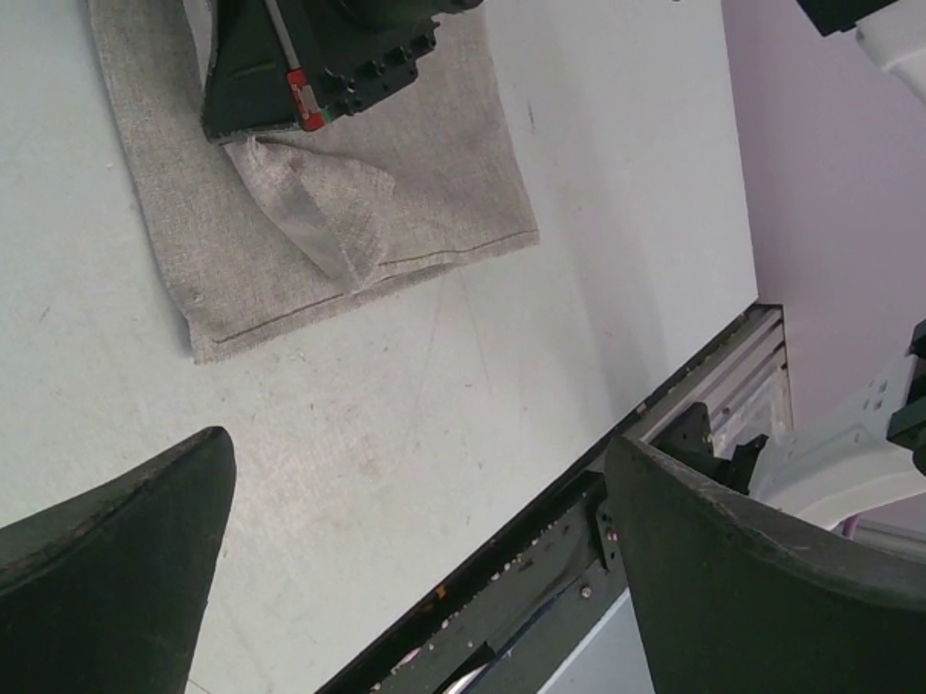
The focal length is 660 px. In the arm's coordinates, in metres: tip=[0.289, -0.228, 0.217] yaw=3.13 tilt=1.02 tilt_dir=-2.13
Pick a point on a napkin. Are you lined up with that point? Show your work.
Napkin: pixel (443, 211)
Where the gripper would land if lowered straight down: (132, 385)
Offset right in the image ≈ 0.193 m
Offset up in the image ≈ 0.101 m
Image right, in the arm's axes = (cos(yaw), sin(yaw)) = (cos(3.13), sin(3.13)) = (-1.000, 0.012)
Image up, in the arm's axes = (-sin(yaw), cos(yaw)) = (-0.012, -1.000)
Move = offset right × image right + offset up × image up = 0.193 × (-1.000, 0.012) + 0.101 × (-0.012, -1.000) = (-0.194, -0.099) m
New position = tip + move = (0.289, -0.228) + (-0.194, -0.099) = (0.095, -0.327) m
Distance to move = √((-0.194)² + (-0.099)²) = 0.218 m
Lined up (within 0.02 m)? 0.218 ≥ 0.02, so no
